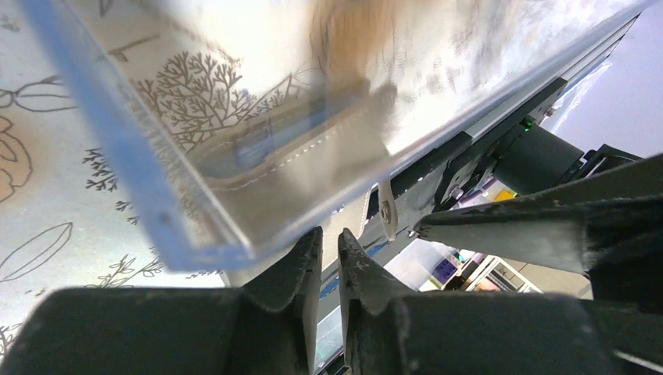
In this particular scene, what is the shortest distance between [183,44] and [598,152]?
336 mm

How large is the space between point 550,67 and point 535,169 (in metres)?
0.098

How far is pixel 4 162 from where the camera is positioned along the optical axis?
0.217 feet

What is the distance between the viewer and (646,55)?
46.4cm

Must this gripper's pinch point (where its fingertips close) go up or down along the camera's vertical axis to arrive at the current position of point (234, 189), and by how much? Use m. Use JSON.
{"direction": "up", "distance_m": 0.019}

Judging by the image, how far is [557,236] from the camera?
12.3 cm

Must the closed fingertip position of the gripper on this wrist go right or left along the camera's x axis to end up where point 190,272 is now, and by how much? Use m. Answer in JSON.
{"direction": "left", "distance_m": 0.053}

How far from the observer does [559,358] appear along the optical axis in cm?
3.0

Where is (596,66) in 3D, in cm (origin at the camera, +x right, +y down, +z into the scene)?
(37.9, -18.0, 47.8)

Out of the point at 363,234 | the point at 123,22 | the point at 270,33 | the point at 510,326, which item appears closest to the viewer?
the point at 510,326

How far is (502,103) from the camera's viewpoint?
28.2cm

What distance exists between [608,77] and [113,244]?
664 mm

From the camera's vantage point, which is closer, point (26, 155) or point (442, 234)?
point (26, 155)

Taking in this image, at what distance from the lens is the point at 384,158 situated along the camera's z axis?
18.5 cm

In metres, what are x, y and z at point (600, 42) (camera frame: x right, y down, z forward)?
(0.309, -0.172, 0.384)

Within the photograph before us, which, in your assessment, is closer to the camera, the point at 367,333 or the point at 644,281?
the point at 367,333

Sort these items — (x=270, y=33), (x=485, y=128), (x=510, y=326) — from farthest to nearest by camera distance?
(x=485, y=128)
(x=270, y=33)
(x=510, y=326)

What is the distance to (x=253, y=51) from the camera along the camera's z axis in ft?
0.292

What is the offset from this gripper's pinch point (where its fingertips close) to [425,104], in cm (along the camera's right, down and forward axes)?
(5.2, -6.5, 3.1)

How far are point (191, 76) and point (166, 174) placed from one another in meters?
0.029

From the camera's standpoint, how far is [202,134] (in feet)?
0.309

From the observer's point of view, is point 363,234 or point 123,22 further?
point 363,234

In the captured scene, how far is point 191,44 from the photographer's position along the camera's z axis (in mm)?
77

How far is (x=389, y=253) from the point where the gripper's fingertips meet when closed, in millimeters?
185

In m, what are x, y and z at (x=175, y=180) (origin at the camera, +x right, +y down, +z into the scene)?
(-0.046, -0.003, 0.097)

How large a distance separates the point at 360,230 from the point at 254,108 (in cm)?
13.8

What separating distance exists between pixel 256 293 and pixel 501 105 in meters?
0.279
